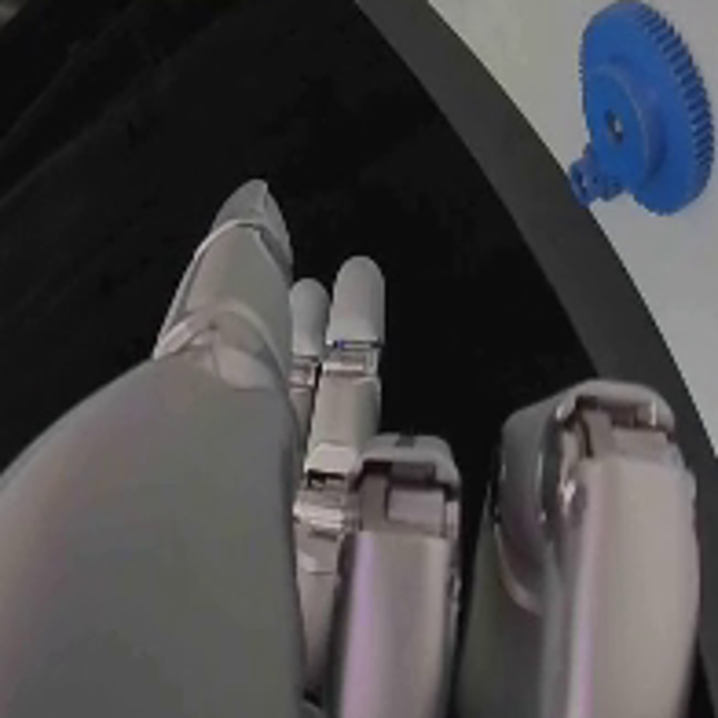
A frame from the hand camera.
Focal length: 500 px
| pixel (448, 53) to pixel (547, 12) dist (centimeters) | 13.8 |
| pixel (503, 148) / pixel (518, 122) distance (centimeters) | 3.5 |
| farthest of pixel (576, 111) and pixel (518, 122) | pixel (518, 122) |
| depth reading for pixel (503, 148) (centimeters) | 32.7 |
